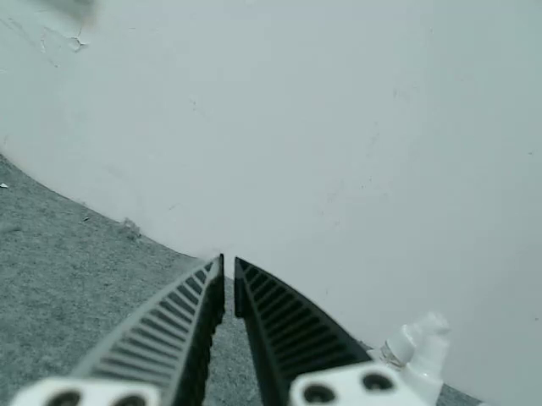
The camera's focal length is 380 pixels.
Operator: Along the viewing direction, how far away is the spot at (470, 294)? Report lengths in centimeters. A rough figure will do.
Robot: 43
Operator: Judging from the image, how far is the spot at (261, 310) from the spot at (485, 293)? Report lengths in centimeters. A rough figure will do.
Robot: 41
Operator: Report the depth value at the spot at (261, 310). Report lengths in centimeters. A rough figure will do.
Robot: 10
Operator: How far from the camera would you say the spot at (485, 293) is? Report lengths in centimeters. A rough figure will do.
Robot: 43
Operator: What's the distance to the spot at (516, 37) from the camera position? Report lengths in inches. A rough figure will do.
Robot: 13
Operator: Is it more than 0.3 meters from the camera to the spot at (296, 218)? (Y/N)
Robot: Y.
